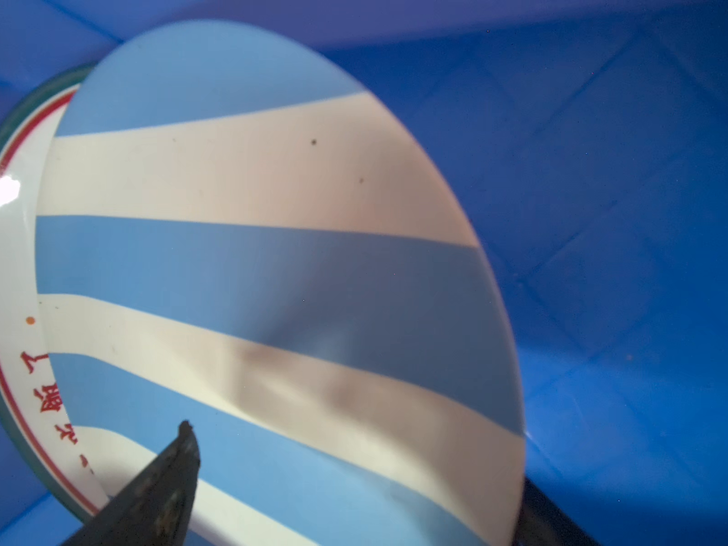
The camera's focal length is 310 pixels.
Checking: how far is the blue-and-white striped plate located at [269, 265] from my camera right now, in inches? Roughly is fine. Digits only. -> 3
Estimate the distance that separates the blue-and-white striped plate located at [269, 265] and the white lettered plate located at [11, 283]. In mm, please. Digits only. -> 147
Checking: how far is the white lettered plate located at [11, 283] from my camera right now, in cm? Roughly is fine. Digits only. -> 13
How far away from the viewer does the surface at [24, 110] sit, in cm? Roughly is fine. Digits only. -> 11
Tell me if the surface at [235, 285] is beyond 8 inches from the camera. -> No.
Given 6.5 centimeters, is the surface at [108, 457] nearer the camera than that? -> No.
